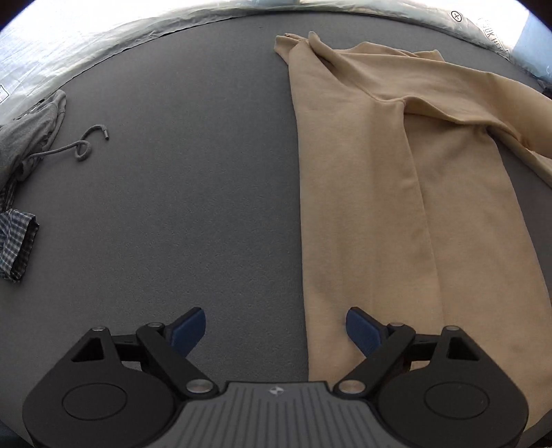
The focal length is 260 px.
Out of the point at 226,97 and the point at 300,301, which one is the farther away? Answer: In this photo, of the point at 226,97 and the point at 300,301, the more distant one is the point at 226,97.
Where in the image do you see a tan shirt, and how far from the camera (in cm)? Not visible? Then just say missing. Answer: 396,206, 17.8 cm
